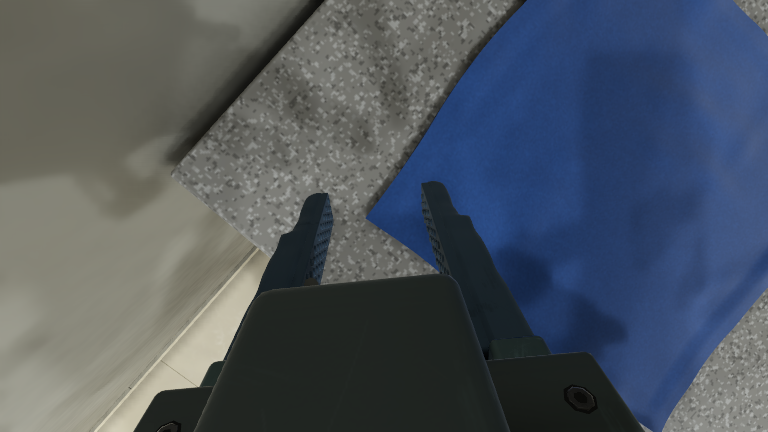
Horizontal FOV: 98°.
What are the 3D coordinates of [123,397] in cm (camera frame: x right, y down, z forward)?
(-77.8, 54.2, 100.0)

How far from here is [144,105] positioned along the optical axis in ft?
0.505

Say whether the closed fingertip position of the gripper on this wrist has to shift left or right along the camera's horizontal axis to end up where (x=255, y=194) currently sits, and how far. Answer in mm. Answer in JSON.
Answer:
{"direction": "left", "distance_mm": 74}

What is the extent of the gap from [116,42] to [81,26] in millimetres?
14

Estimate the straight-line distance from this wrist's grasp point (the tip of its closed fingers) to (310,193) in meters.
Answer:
0.057

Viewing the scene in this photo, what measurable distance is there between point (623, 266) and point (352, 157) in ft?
0.649

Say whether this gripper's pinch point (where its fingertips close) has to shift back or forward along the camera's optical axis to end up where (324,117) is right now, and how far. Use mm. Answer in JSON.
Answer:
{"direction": "forward", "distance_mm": 35}

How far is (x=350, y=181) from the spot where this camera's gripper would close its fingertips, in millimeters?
46

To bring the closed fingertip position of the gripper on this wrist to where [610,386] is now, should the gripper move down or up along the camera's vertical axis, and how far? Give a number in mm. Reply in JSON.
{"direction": "down", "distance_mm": 35}

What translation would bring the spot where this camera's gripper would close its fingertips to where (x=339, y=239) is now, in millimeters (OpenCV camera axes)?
(-24, 22, 42)

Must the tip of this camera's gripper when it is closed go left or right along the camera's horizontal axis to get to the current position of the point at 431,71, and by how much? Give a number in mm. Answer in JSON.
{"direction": "right", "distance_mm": 33}

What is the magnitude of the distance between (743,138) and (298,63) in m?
0.301

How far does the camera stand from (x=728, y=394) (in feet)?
0.826

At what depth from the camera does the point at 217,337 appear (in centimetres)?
110.4

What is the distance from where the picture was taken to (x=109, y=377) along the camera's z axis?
60.7 cm

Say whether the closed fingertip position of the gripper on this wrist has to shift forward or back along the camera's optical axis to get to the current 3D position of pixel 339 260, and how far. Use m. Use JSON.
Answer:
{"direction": "forward", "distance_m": 0.043}

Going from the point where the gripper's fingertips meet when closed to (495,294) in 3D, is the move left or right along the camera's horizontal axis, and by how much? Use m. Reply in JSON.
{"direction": "right", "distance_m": 0.034}

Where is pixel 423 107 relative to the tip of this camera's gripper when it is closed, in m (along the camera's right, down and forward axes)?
(0.029, -0.061, 0.041)

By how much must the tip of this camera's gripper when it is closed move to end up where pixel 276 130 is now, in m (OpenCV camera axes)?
(-0.061, -0.045, 0.033)

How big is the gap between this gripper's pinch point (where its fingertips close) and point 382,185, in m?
0.044
